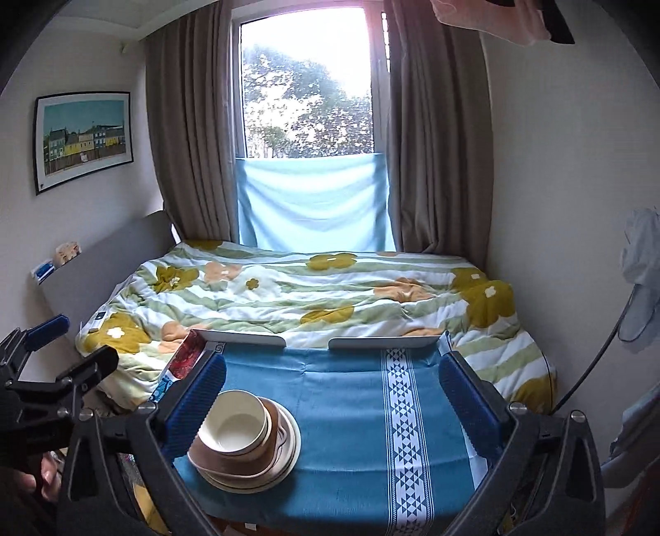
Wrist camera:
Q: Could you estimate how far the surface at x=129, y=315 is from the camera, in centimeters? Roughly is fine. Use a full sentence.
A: The depth of the surface at x=129, y=315 is 88 centimeters.
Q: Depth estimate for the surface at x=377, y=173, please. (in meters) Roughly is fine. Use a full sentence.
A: The camera is separated from the surface at x=377, y=173 by 1.54 meters.
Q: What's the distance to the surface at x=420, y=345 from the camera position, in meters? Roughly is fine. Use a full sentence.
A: Looking through the camera, the surface at x=420, y=345 is about 0.57 meters away.
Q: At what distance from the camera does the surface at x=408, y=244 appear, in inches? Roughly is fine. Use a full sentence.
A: Relative to the camera, the surface at x=408, y=244 sits at a depth of 63 inches.
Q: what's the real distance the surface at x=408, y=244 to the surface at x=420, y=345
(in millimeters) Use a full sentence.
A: As the crow flies, the surface at x=408, y=244 to the surface at x=420, y=345 is 1149 millimeters.
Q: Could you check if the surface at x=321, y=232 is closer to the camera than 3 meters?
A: Yes.
